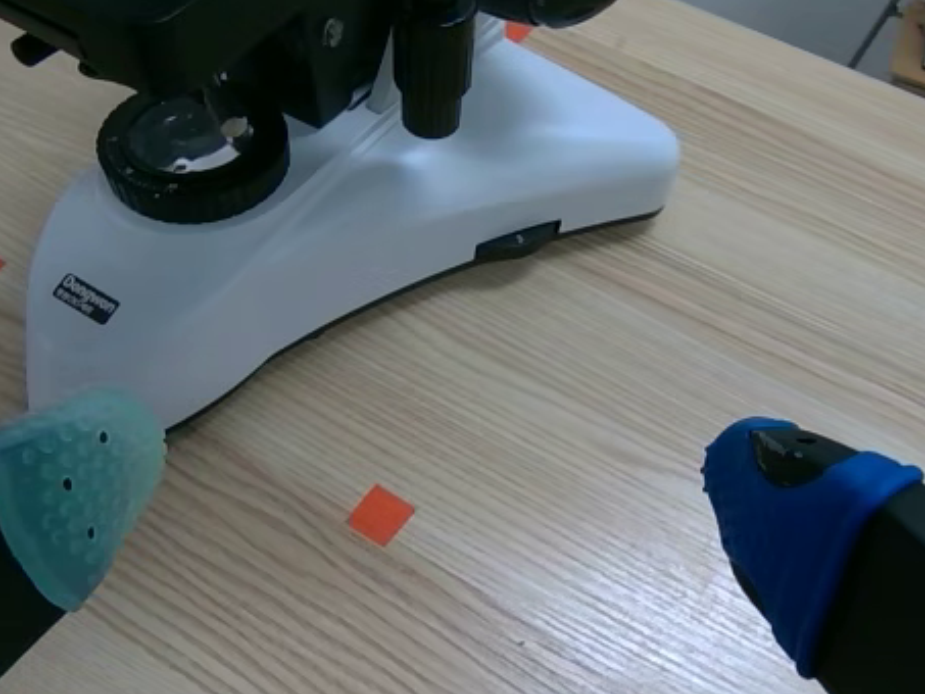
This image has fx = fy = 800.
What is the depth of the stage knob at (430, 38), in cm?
26.0
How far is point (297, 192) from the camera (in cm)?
28.7
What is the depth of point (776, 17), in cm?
127.2
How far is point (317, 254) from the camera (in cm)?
29.6
